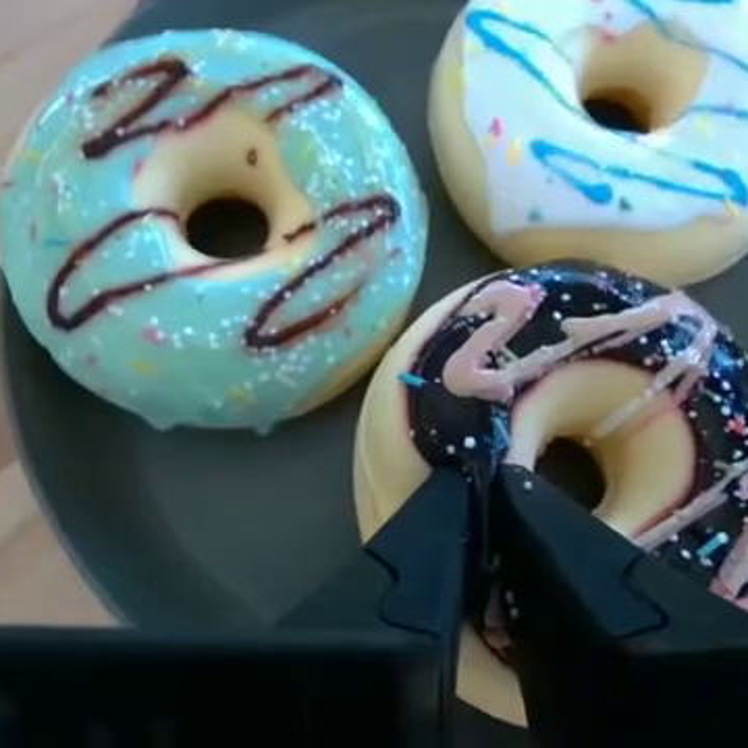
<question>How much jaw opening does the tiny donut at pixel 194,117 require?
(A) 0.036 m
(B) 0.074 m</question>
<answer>B</answer>
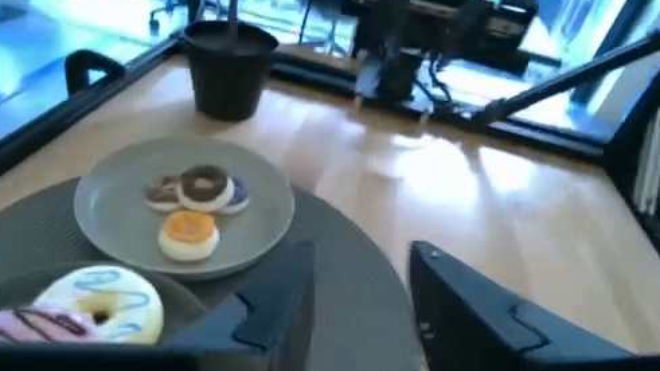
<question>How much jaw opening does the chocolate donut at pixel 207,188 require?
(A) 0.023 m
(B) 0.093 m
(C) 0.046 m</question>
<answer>C</answer>
